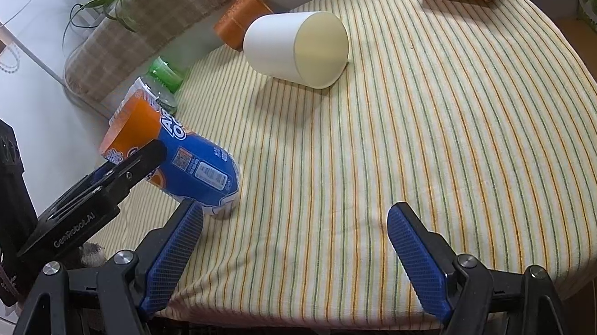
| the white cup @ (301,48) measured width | 6.5 cm |
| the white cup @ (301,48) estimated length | 11.1 cm |
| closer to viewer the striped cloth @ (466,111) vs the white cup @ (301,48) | The striped cloth |
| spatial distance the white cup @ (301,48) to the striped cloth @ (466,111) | 14.5 cm |
